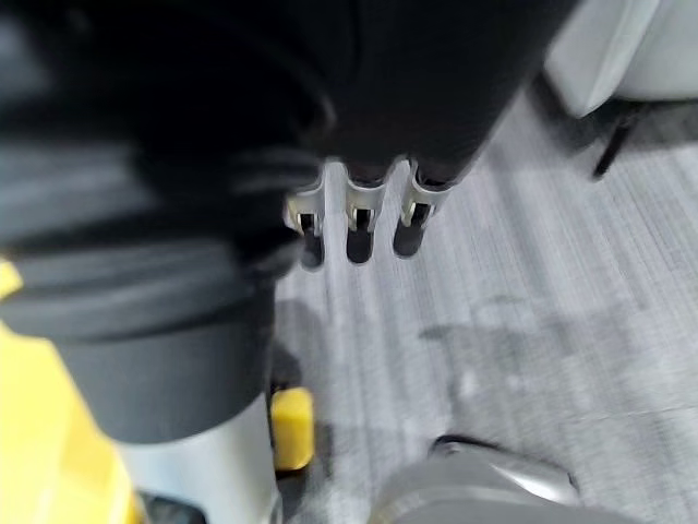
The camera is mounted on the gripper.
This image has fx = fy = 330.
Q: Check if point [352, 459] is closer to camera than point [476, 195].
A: yes
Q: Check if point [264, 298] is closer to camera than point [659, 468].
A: yes
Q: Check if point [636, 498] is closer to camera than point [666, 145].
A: yes
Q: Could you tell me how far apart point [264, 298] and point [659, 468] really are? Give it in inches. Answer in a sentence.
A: That's roughly 24.4 in.
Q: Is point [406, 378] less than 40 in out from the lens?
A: yes
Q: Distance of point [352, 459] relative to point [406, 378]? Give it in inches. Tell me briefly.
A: Roughly 6.1 in.
